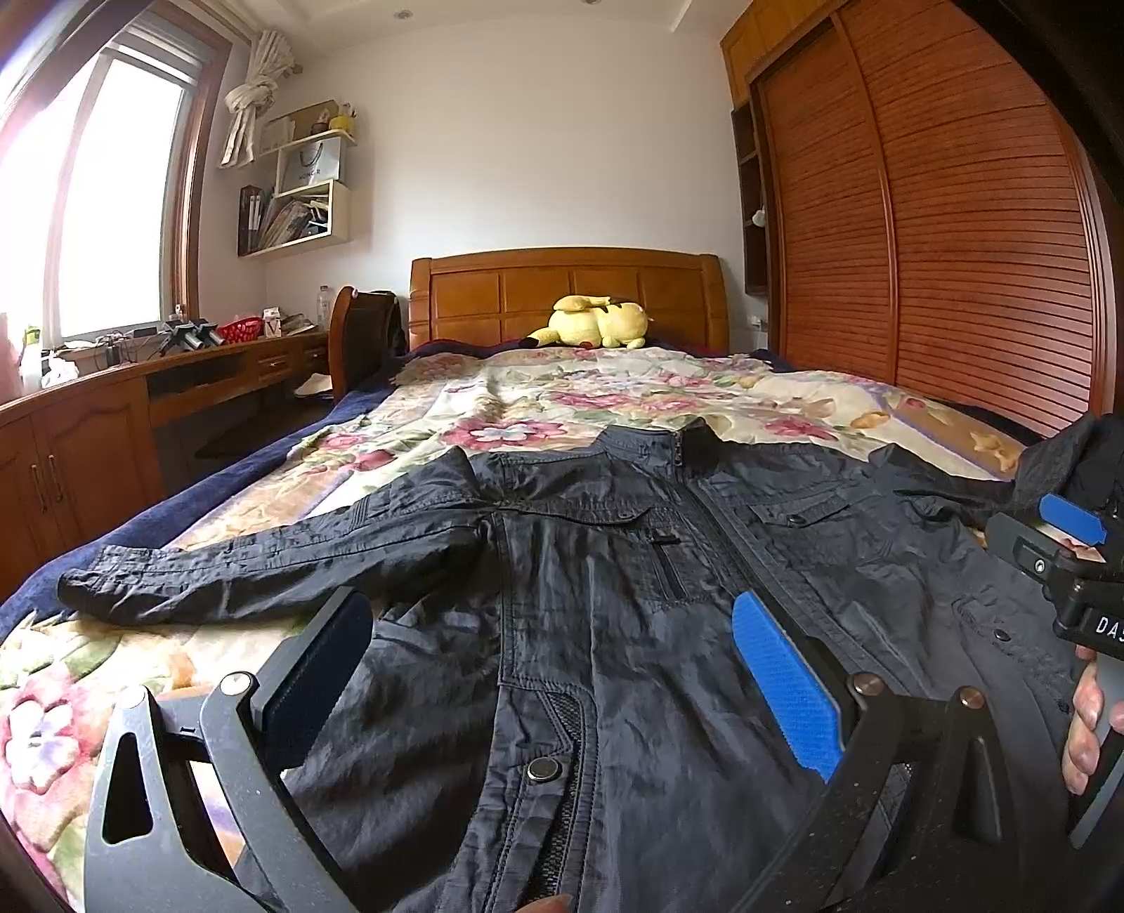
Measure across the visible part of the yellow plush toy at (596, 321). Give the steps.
True size ≈ 36.9 cm
Opposite edges: (549, 320), (647, 323)
Apparent size = √((647 - 549)² + (323 - 320)²) = 98 px
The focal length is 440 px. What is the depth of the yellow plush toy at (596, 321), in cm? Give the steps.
Depth = focal length × true size / apparent size = 440 × 36.9 / 98 = 165.7 cm
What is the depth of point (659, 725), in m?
0.17
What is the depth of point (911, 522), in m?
0.31
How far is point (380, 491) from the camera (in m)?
0.39
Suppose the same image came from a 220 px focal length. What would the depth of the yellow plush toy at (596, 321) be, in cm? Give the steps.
Depth = focal length × true size / apparent size = 220 × 36.9 / 98 = 82.8 cm
